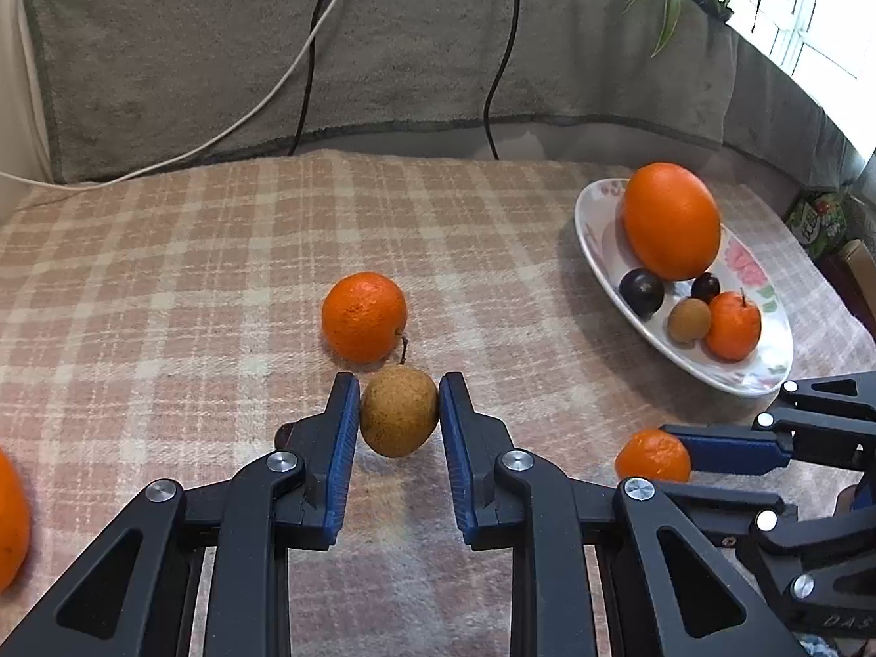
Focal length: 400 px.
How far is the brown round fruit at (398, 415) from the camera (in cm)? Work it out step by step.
True size: about 3.0 cm
Endpoints: (398, 364), (398, 457)
Size in the image = 457 - 364 = 93 px
Distance from the camera = focal length * true size / size in the image = 400 * 3.0 / 93 = 12.9 cm
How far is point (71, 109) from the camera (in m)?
0.204
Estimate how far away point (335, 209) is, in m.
0.234
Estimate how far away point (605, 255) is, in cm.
21.6
